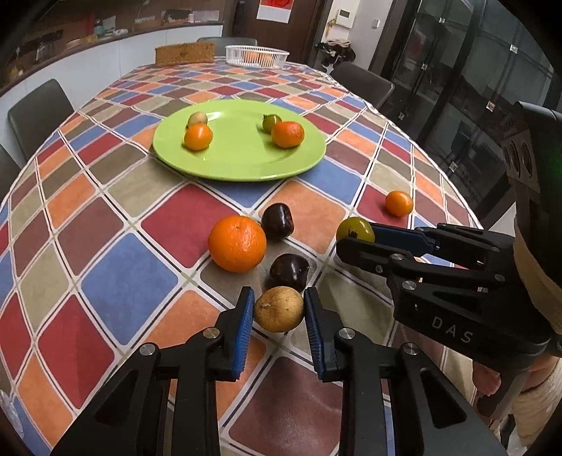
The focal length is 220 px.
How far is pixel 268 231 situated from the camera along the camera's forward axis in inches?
6.59

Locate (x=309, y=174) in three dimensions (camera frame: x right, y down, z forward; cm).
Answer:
(3.6, -7.3, 24.0)

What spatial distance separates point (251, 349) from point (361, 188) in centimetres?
21.6

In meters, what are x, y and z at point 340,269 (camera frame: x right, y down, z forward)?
(0.051, 0.026, 0.172)

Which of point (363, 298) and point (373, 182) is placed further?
point (373, 182)

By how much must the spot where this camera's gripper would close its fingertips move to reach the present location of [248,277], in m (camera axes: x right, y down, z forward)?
(-0.021, -0.007, 0.023)

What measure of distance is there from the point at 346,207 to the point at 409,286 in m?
0.15

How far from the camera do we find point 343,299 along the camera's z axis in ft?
0.52

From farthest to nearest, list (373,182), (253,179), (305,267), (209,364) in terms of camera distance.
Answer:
(373,182)
(253,179)
(305,267)
(209,364)

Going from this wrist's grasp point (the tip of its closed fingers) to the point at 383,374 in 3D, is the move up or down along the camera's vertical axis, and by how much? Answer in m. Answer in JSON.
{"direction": "down", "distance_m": 0.017}

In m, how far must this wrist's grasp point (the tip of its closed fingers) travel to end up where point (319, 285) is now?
0.04

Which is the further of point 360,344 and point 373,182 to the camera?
point 373,182

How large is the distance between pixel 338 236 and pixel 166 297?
13.7 cm

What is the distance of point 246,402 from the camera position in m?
0.10

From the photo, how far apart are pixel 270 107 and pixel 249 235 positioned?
27.3 centimetres

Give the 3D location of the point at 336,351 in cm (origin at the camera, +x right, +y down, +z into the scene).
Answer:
(2.2, 4.3, 7.2)

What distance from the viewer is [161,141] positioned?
0.21 metres

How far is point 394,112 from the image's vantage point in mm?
1400

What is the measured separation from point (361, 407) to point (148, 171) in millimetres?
257

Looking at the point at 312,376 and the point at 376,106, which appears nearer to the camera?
the point at 312,376

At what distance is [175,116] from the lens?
24.6 cm

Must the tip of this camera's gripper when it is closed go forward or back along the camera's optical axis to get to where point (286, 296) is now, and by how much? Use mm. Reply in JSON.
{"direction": "back", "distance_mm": 21}

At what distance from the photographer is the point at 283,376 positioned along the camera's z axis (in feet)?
0.38

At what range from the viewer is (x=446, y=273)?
3.13 inches

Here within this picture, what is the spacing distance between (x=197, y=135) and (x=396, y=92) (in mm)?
1906

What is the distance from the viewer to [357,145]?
0.32m

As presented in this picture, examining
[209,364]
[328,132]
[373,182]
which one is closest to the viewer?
[209,364]
